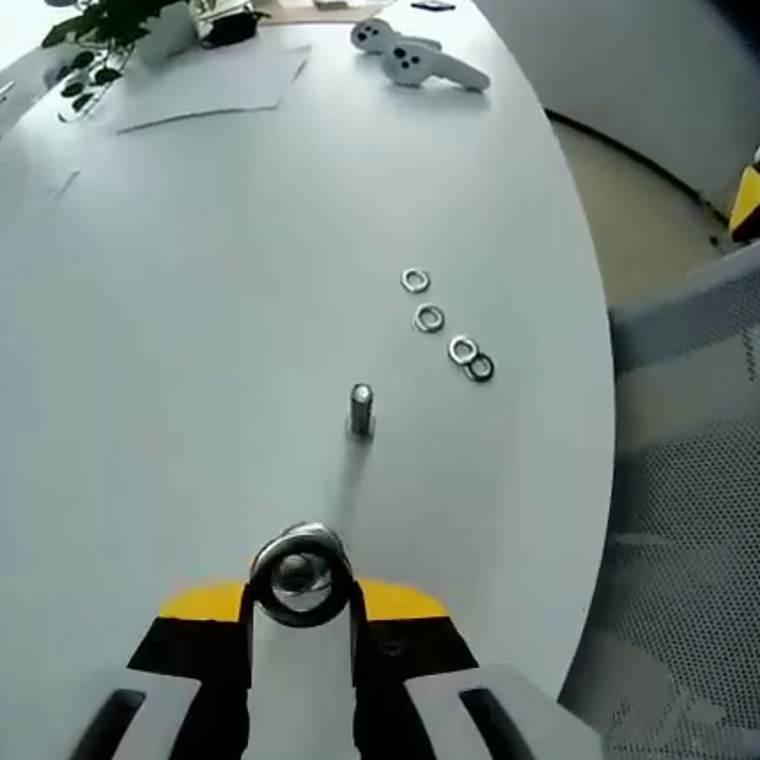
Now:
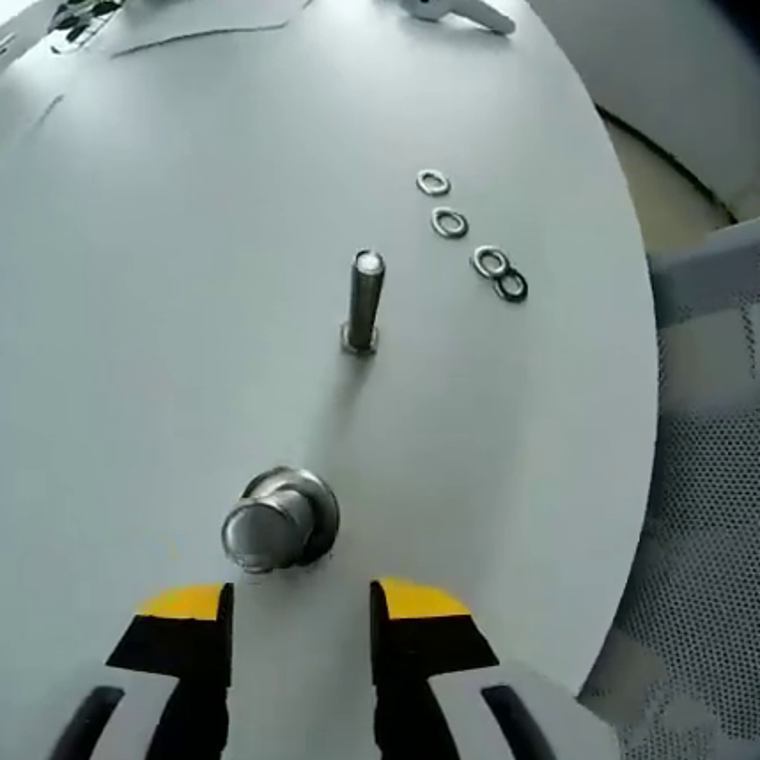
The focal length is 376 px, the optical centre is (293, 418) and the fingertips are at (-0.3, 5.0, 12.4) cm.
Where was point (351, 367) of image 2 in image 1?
[354, 452]
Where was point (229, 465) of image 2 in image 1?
[247, 513]
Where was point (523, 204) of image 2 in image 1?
[494, 288]
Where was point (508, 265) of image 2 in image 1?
[478, 351]
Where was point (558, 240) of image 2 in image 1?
[525, 317]
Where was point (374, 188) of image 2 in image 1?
[365, 289]
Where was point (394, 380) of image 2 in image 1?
[389, 454]
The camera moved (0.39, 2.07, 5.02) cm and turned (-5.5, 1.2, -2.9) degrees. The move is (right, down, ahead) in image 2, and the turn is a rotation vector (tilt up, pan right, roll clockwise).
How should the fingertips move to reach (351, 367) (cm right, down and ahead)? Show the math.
Match in image 1: (354, 452)
Lens distortion: small
Corrected for the turn = (354, 452) rotated by (5.5, -1.2, 2.9) degrees = (345, 419)
Shift in y = 419 - 367 = 52 px
Pixels from centre = 419 - 418 = 1 px
Depth = (focal length * move down - pixels from centre * move ahead) / shift = (376 * 2.07 - 1 * 5.02) / 52 = (778.32 - 5.02) / 52 = 773.3 / 52 = 14.9 cm
Right of the camera = (x - centre x) * depth / focal length = (351 - 293) * 14.9 / 376 = 2.3 cm
Down from the camera = (y - centre y) * depth / focal length = (367 - 418) * 14.9 / 376 = -2.0 cm
From the fingertips = (right, down, depth) - fingertips = (2.3, -2.0, 14.9) - (-0.3, 5.0, 12.4) = (2.6, -7.0, 2.5) cm
Between the fingers? no
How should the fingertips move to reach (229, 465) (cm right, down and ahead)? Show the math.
Match in image 1: (247, 513)
Lens distortion: small
Corrected for the turn = (247, 513) rotated by (5.5, -1.2, 2.9) degrees = (236, 473)
Shift in y = 473 - 465 = 8 px, too small to triangulate
Depth ~ 15.6 cm
Right of the camera = (x - centre x) * depth / focal length = (229 - 293) * 15.6 / 376 = -2.7 cm
Down from the camera = (y - centre y) * depth / focal length = (465 - 418) * 15.6 / 376 = 1.9 cm
From the fingertips = (right, down, depth) - fingertips = (-2.7, 1.9, 15.6) - (-0.3, 5.0, 12.4) = (-2.4, -3.1, 3.2) cm
Between the fingers? no
